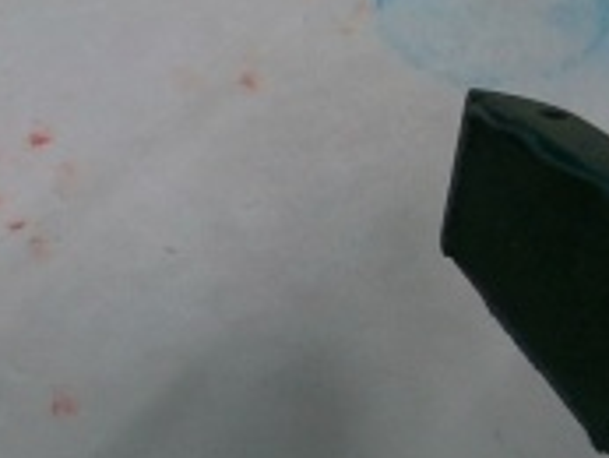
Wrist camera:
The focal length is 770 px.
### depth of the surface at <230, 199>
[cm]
approximately 15 centimeters

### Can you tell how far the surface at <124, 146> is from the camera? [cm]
approximately 15 centimeters

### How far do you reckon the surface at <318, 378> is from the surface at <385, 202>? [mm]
approximately 35 millimeters

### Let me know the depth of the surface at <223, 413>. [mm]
approximately 125 millimeters

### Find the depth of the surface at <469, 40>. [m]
approximately 0.16 meters

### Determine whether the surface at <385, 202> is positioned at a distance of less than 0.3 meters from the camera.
yes

